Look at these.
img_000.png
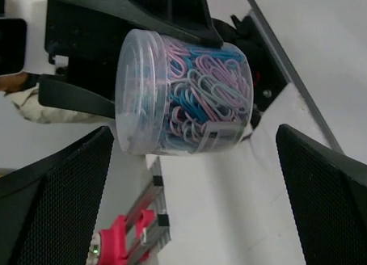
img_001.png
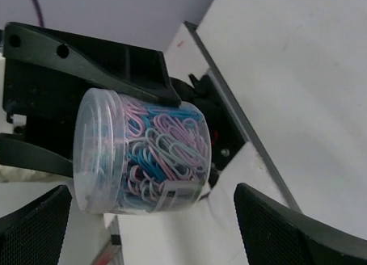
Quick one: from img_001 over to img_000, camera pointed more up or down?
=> down
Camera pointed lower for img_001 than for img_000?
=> no
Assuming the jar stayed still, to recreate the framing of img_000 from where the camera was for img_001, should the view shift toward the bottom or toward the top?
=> toward the bottom
